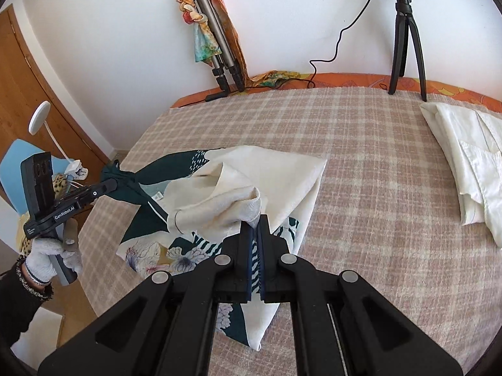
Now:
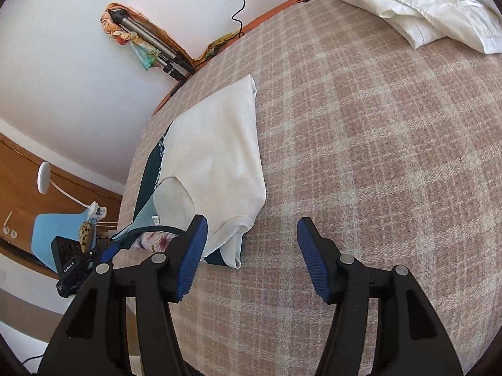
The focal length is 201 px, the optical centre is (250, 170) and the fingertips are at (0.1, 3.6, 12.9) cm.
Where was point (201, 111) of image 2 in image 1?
[259, 162]
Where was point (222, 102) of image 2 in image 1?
[288, 170]
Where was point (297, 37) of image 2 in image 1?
[376, 142]
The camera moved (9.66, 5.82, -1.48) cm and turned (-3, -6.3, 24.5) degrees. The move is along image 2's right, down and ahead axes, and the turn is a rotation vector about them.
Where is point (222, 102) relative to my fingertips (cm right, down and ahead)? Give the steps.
Match in image 1: (288, 170)
Lens distortion: small
With the camera's turn undone = (288, 170) rotated by (3, 6.3, -24.5) degrees = (305, 139)
Parallax in x = 305 − 222 = 83 px
Pixels from centre = 305 − 250 = 55 px
Depth = (focal length × move right − pixels from centre × move ahead) ÷ parallax = (201 × 9.66 − 55 × (-1.48)) ÷ 83 = (1941.66 − (-81.4)) ÷ 83 = 2023.06 ÷ 83 = 24.4 cm
Right of the camera ≈ -3.5 cm
Down from the camera ≈ -8.6 cm
From the fingertips = (right, down, depth) − fingertips = (-3.5, -8.6, 24.4) − (0.1, 3.6, 12.9) = (-3.6, -12.2, 11.5) cm
If I closed now, would that point be between the fingertips? no
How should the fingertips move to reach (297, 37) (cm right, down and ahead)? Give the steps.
Match in image 1: (376, 142)
Lens distortion: too large to triangulate
Depth ≈ 22.3 cm
Right of the camera ≈ 6.4 cm
Down from the camera ≈ -18.0 cm
From the fingertips = (right, down, depth) − fingertips = (6.4, -18.0, 22.3) − (0.1, 3.6, 12.9) = (6.3, -21.6, 9.4) cm
If I closed now, would that point be between the fingertips? no
